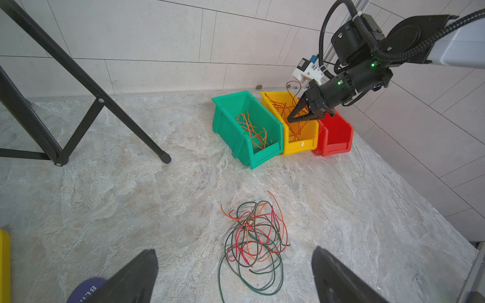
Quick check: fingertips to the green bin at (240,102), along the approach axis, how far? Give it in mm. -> 424
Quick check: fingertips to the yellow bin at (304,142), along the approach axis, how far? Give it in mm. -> 359
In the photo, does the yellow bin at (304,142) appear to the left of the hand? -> No.
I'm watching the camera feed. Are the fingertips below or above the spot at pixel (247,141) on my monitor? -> Below.
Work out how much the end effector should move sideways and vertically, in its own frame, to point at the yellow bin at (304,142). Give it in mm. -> right 182, down 80
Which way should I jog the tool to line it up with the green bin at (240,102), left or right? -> right
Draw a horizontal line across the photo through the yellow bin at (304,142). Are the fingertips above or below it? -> Below.
